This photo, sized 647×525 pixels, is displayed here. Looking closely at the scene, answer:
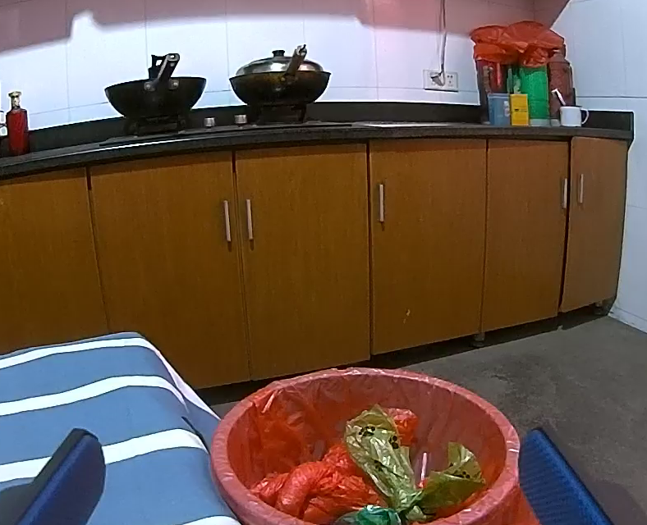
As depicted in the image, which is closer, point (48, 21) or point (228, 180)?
point (228, 180)

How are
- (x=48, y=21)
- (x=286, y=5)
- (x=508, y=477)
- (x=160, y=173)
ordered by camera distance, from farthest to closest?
(x=286, y=5), (x=48, y=21), (x=160, y=173), (x=508, y=477)

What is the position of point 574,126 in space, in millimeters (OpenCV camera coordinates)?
(894, -496, 1602)

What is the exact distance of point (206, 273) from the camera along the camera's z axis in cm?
130.9

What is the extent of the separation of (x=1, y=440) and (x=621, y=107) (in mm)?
2157

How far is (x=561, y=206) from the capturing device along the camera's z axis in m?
1.645

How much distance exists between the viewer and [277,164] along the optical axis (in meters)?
1.308

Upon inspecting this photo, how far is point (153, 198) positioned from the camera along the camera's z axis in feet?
4.001

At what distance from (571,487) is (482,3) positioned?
2.357 meters

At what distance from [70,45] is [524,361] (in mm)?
1921

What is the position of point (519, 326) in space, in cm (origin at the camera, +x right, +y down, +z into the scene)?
(75.6, 24.1, 183.4)

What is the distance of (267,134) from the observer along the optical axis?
1269mm

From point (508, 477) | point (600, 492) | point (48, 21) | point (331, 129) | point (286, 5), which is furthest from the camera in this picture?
point (286, 5)

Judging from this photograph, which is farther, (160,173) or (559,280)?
(559,280)

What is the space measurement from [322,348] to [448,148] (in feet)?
2.320

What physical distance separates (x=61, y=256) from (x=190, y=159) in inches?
16.29

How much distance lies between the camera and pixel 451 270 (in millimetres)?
1554

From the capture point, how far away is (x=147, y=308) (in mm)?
1275

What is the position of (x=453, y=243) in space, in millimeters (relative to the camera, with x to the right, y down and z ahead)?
(404, -63, 1535)

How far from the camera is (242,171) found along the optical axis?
1283mm

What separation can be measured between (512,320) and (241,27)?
4.736 feet

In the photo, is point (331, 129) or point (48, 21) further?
point (48, 21)

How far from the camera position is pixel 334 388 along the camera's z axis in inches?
21.72
